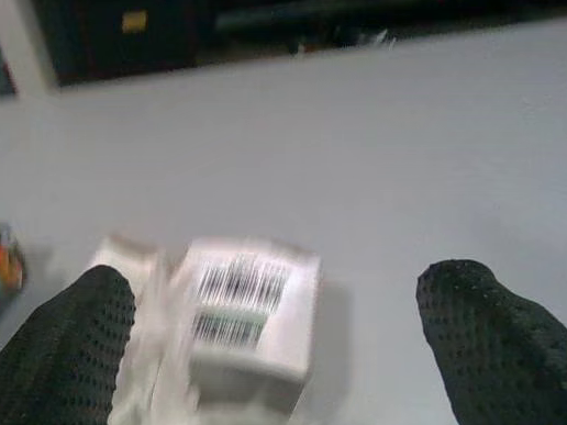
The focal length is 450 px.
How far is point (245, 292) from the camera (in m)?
0.172
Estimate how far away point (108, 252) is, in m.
0.220
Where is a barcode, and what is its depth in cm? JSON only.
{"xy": [218, 330], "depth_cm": 15.7}
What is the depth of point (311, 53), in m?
0.992
